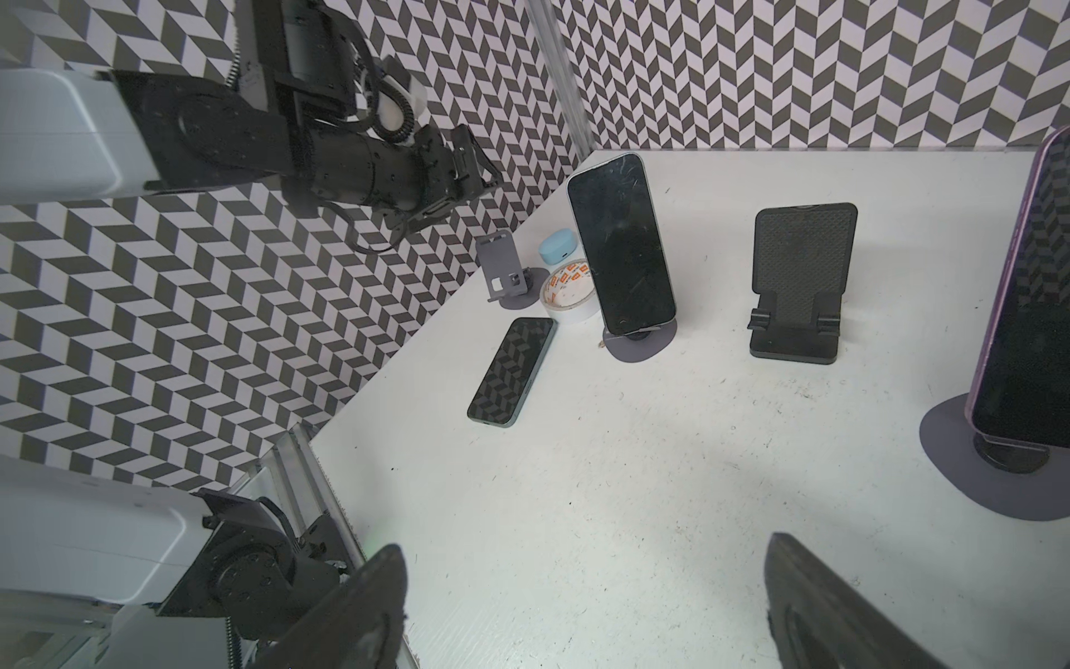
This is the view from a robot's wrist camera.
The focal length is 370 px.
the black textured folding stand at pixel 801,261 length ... 12.4 centimeters
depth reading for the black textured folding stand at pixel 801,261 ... 29.6 centimeters
